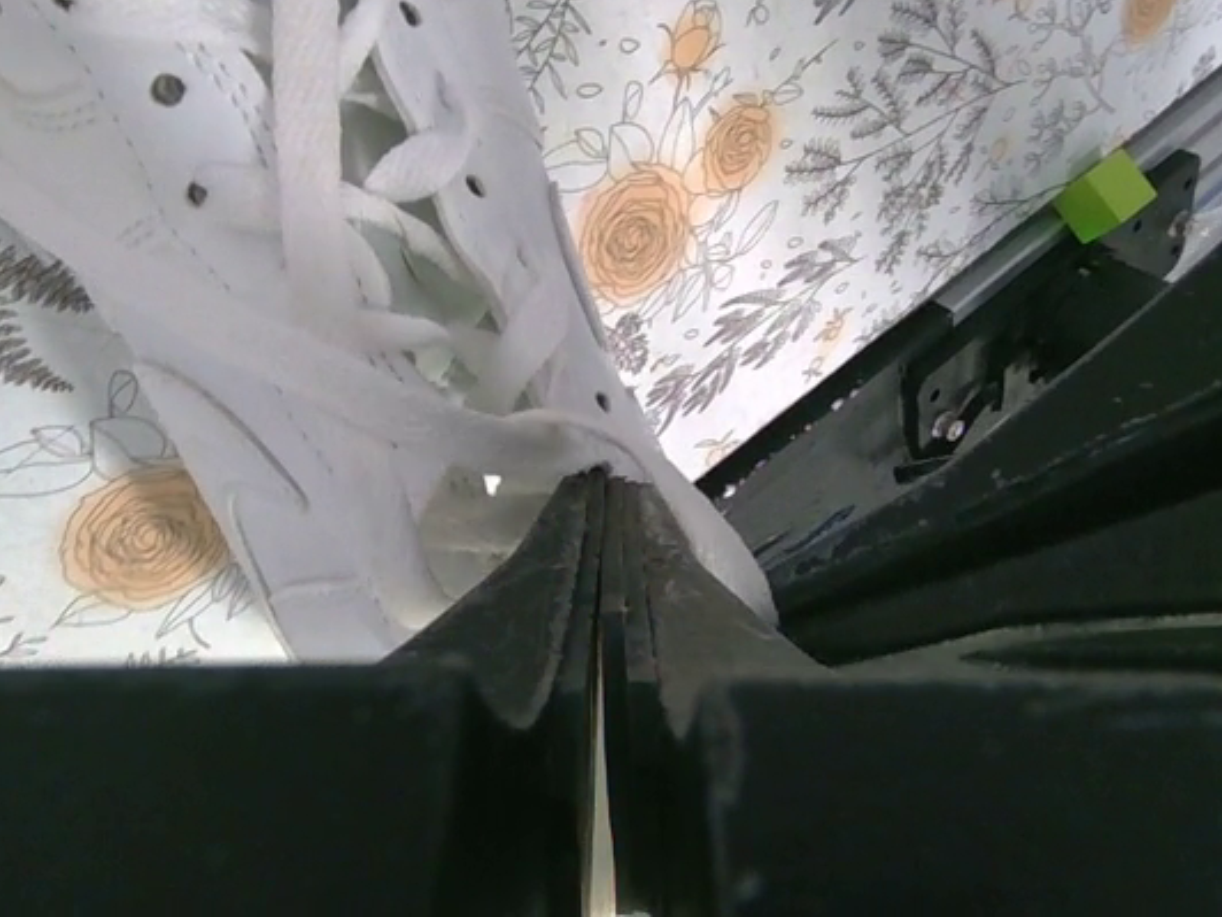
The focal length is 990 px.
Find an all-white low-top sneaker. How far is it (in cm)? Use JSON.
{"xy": [182, 54], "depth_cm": 12.0}
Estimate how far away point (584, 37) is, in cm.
24.3
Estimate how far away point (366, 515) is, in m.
0.14
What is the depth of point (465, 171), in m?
0.14
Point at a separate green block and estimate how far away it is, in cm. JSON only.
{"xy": [1108, 191], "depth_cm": 41.6}
